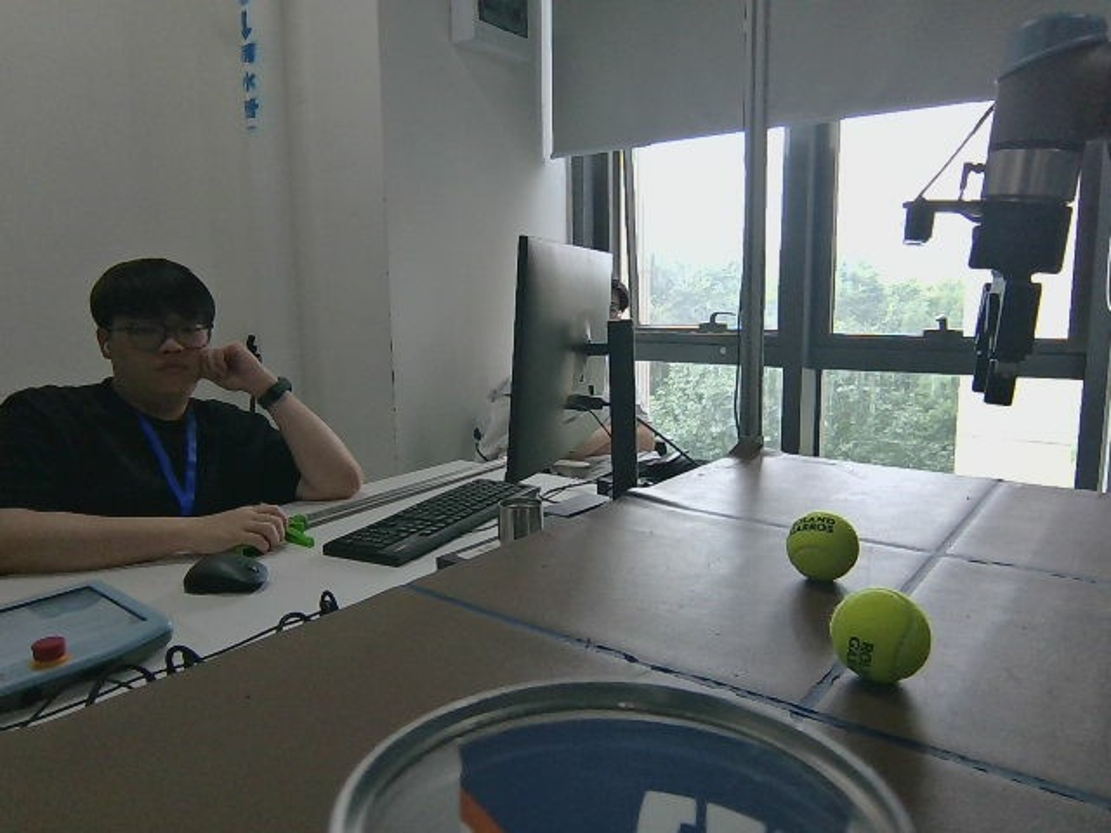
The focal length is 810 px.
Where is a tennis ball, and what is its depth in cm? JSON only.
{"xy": [877, 629], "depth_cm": 56.6}
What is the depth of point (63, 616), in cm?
90.7
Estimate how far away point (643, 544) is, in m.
0.912
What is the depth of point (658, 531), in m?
0.956
